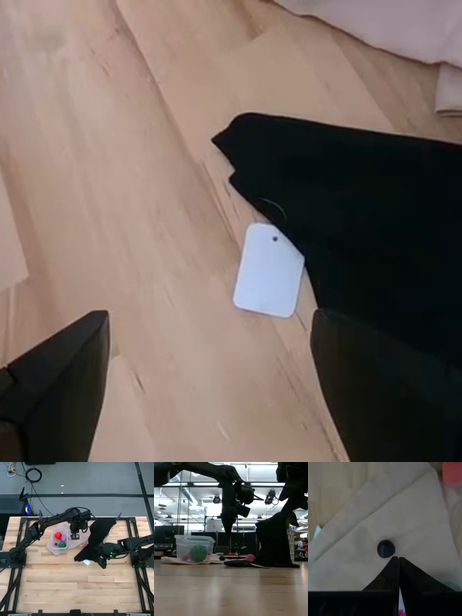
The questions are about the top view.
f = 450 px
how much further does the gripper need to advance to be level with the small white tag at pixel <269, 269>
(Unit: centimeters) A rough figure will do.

In the pointing direction, the distance still to close between the jaws and the small white tag at pixel <269, 269> is 15 centimeters.

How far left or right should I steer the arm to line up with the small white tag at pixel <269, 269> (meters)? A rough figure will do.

In the left-right direction, the small white tag at pixel <269, 269> is displaced from the claw by 0.04 meters to the right.

